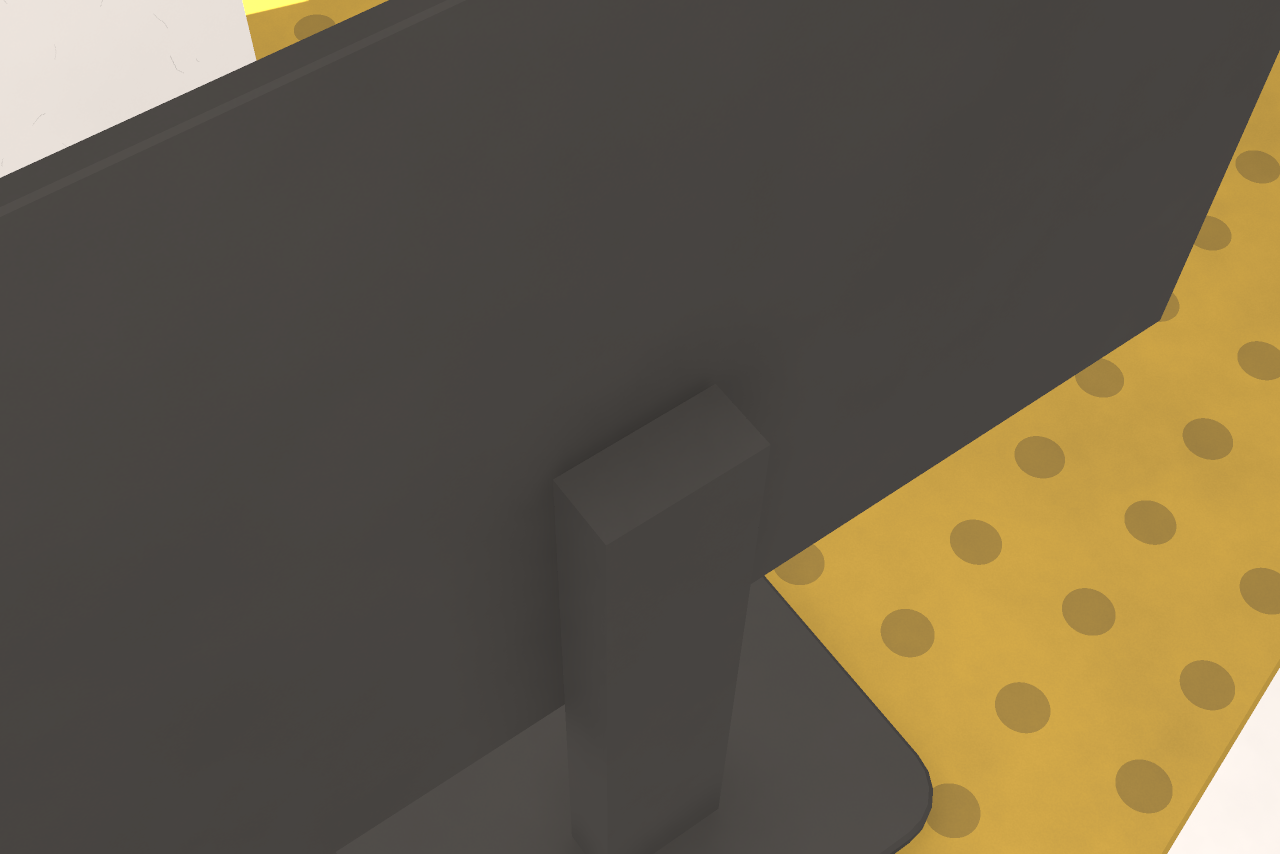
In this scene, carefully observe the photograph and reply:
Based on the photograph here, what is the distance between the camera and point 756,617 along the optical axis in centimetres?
73.6

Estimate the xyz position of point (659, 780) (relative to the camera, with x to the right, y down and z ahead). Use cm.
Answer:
(0.7, 12.8, 61.4)

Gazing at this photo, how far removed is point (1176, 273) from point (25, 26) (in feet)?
1.396

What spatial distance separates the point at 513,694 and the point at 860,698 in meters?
0.217

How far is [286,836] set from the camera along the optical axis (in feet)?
1.699

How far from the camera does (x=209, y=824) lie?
48.0cm

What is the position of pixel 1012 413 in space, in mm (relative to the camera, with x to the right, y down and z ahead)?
(143, -5, 647)

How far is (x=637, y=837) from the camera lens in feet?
2.124

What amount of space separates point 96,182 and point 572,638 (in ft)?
0.885

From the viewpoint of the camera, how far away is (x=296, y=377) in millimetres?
357

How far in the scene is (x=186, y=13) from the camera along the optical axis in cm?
61.0

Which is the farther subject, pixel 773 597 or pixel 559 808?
pixel 773 597

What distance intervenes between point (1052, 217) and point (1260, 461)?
315 millimetres

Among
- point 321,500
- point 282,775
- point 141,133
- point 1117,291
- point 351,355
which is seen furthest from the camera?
point 1117,291

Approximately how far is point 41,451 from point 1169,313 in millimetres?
647

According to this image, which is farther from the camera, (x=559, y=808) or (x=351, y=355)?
(x=559, y=808)

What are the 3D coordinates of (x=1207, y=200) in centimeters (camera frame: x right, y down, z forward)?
(20.5, -8.2, 61.3)

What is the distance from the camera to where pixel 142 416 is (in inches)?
13.22

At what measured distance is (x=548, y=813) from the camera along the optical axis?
0.685 metres

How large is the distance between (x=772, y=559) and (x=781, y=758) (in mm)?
133

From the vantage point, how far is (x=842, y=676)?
72.1 cm

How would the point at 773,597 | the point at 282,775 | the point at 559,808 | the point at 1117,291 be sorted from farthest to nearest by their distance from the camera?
1. the point at 773,597
2. the point at 559,808
3. the point at 1117,291
4. the point at 282,775
